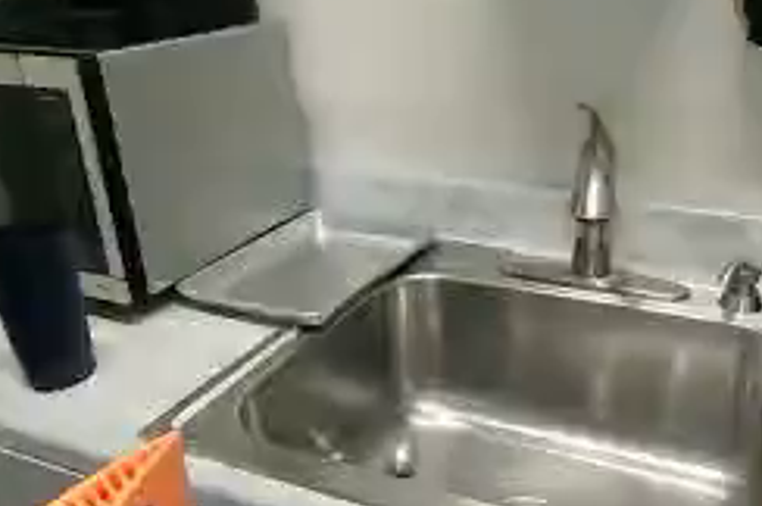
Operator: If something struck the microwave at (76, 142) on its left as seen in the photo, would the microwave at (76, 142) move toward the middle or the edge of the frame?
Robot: the middle
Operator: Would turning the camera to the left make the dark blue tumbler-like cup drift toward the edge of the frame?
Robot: no
